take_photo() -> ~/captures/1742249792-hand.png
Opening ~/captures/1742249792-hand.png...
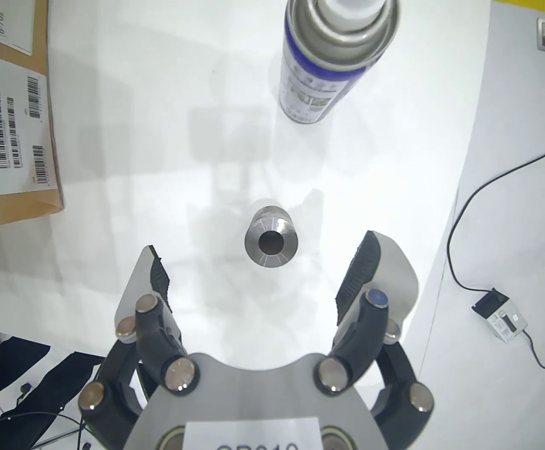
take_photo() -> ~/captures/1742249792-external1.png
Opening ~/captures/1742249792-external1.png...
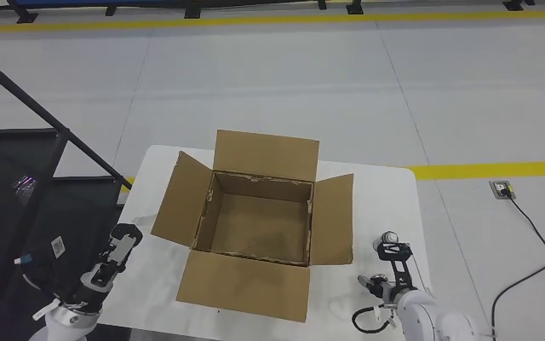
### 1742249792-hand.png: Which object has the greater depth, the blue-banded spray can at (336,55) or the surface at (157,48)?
The more distant is the surface at (157,48).

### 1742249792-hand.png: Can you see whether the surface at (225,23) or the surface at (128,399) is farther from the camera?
The surface at (225,23), I'd say.

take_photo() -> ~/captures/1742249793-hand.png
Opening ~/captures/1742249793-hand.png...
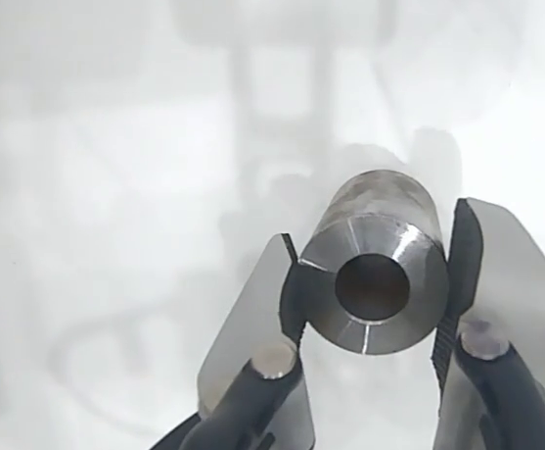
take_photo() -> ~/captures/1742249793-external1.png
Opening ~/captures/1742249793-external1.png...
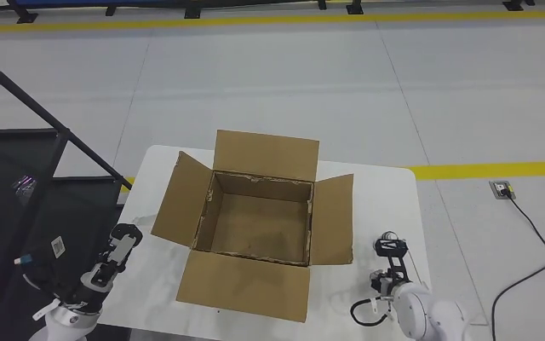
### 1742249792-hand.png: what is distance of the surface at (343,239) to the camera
Close to 18.7 centimetres.

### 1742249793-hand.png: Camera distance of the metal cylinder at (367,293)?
Somewhere near 10.7 centimetres.

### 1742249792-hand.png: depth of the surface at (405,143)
That's 16.1 centimetres.

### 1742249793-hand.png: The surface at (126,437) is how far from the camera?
Estimated at 21.7 centimetres.

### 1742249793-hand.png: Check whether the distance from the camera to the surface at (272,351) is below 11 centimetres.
yes

